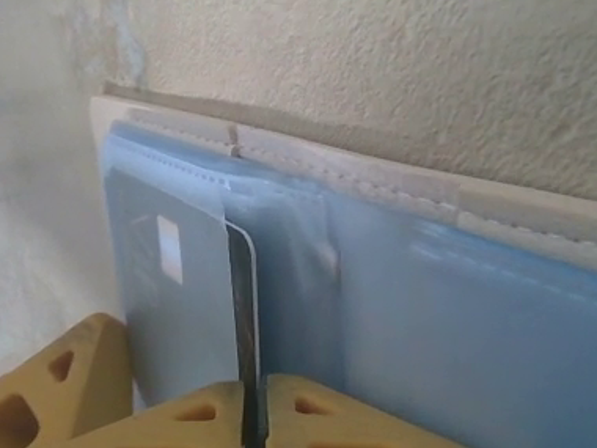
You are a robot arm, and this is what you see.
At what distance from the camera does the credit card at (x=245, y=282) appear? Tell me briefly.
Roughly 10.2 cm from the viewpoint.
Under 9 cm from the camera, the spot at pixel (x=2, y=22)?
No.
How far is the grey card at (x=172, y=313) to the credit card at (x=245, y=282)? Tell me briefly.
roughly 3.2 cm
